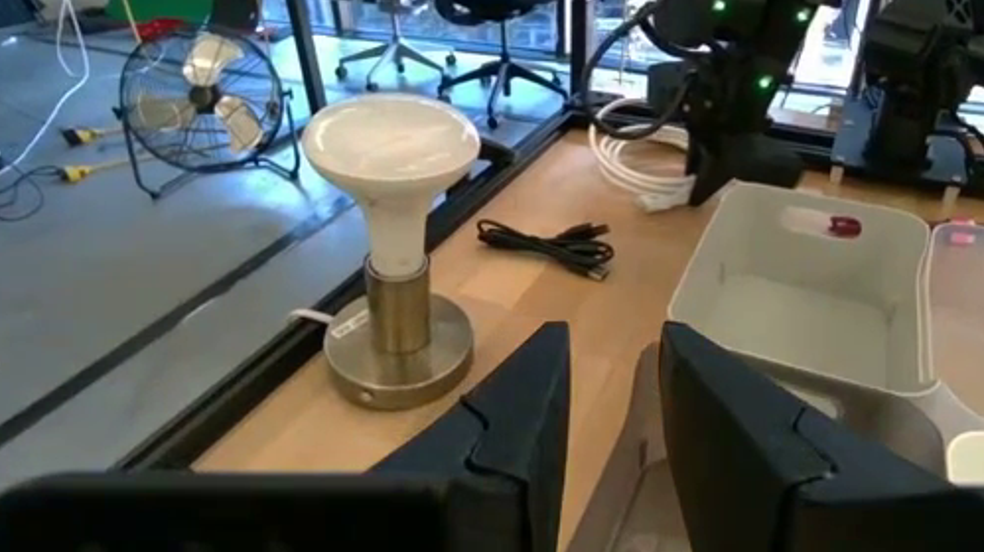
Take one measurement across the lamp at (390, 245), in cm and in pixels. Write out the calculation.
Real size: about 19.1 cm
Endpoints: (390, 95), (390, 409)
Apparent size = 409 - 95 = 314 px
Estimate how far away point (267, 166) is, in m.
2.636
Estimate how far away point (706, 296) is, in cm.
45.0
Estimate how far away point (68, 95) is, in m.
3.296
